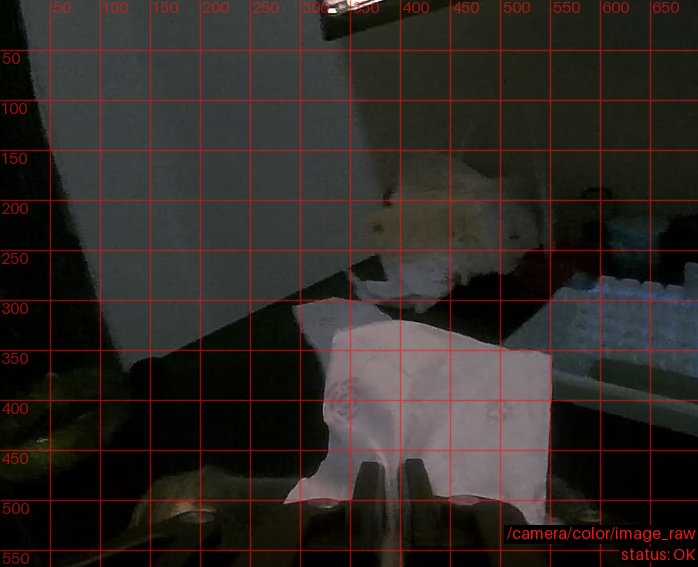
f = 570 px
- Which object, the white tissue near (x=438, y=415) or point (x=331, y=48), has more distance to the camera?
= point (x=331, y=48)
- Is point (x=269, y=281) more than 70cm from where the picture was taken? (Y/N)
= Y
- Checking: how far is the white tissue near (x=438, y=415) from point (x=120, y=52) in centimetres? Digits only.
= 116.9
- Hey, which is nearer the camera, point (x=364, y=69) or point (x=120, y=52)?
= point (x=364, y=69)
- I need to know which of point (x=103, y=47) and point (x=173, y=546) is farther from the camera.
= point (x=103, y=47)
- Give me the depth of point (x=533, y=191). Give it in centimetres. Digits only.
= 54.5
